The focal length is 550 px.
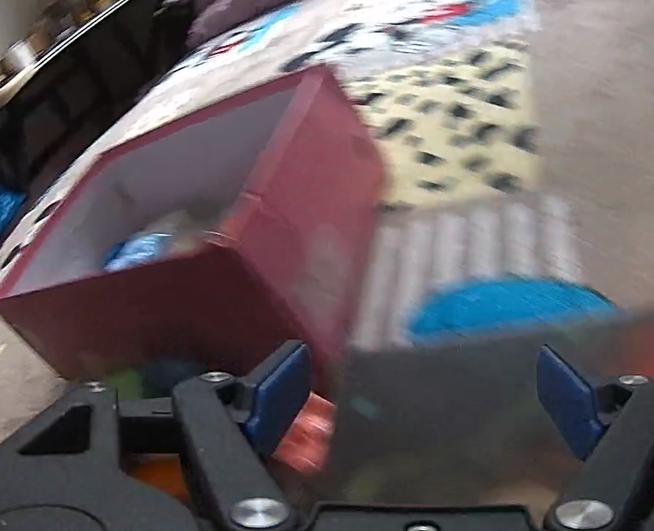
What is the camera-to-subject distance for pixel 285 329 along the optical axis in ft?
0.935

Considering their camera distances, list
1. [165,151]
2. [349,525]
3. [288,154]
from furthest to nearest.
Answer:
[165,151], [288,154], [349,525]

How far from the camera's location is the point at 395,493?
0.212m

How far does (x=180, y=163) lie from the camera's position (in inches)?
19.26

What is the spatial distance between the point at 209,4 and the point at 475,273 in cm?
128.1

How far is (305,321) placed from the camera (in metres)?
0.290

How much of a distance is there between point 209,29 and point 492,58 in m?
0.950

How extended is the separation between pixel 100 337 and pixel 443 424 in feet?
0.748

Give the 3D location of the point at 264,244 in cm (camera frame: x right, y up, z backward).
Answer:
(-3.1, 1.0, -27.4)

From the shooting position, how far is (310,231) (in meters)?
0.311

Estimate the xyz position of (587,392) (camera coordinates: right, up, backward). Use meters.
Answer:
(0.045, -0.023, -0.086)

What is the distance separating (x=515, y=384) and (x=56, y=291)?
0.272 m

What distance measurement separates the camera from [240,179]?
48.3 cm

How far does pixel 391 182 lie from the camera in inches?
16.75

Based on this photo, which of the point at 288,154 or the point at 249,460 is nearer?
the point at 249,460

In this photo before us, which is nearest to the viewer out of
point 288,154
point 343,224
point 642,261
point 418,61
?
point 642,261

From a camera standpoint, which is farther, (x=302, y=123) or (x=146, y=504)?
(x=302, y=123)

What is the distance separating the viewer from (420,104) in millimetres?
497

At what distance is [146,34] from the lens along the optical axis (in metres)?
1.978

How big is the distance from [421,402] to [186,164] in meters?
0.339

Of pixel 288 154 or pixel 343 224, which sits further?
pixel 343 224

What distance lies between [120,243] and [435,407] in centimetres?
40.1

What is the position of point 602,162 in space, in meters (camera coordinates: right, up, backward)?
(0.182, 0.068, -0.327)
